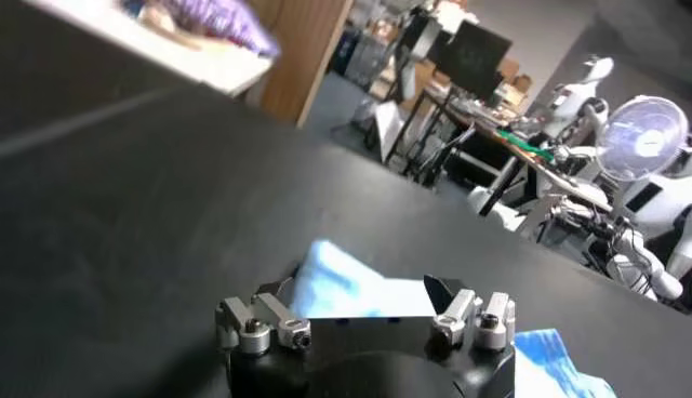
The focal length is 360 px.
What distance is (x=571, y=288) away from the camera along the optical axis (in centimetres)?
55.0

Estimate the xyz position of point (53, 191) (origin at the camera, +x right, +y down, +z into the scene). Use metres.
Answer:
(-0.199, -0.009, 0.241)

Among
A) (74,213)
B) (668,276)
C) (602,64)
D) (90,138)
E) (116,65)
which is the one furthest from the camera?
(602,64)

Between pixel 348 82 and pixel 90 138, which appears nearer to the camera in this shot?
pixel 90 138

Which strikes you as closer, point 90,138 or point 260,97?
point 90,138

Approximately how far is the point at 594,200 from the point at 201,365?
1.771m

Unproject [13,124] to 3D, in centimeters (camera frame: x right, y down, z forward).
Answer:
(-26.0, -6.2, 27.7)

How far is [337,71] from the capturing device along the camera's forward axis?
5.967 m

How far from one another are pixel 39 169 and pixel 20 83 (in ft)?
0.454

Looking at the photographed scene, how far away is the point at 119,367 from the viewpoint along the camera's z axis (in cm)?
17.2

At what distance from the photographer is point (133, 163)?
1.003 ft

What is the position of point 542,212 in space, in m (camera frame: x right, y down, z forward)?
(0.954, 0.039, 1.725)

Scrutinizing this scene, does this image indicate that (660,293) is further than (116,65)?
Yes

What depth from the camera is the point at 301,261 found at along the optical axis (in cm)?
30.3

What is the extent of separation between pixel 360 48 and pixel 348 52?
0.277 metres

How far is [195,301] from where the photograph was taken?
0.730ft

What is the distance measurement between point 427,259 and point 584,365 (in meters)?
0.199

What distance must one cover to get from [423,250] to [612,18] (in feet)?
25.803

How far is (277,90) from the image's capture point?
1.100 meters

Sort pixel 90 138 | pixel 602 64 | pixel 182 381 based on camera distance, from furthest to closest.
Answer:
pixel 602 64
pixel 90 138
pixel 182 381

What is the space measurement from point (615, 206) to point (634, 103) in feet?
2.111

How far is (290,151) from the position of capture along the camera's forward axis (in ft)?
1.579

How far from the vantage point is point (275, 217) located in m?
0.339
